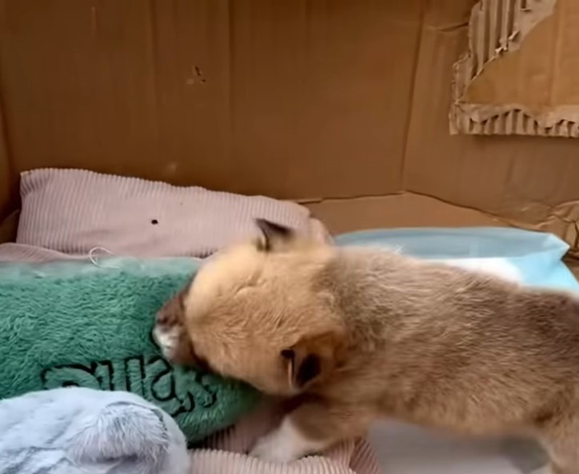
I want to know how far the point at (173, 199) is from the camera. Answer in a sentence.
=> Seen from the camera, the point at (173, 199) lies at a depth of 128 centimeters.
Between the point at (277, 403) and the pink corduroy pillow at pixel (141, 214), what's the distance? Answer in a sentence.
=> The distance of the point at (277, 403) from the pink corduroy pillow at pixel (141, 214) is about 27 centimeters.
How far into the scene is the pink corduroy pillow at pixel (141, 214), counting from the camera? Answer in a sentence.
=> The z-distance from the camera to the pink corduroy pillow at pixel (141, 214) is 125 centimeters.
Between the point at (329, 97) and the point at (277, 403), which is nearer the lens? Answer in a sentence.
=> Of the point at (277, 403) and the point at (329, 97), the lower depth value goes to the point at (277, 403).
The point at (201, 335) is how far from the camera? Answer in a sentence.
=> The camera is separated from the point at (201, 335) by 97 centimeters.
